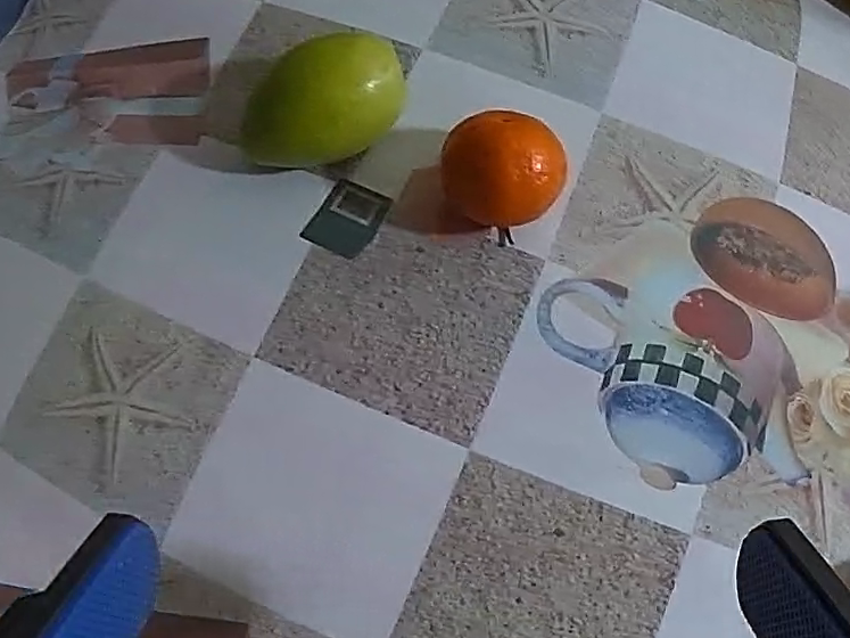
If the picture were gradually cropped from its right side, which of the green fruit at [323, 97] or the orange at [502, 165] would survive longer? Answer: the green fruit
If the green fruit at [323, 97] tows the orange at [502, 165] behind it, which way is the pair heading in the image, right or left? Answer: left
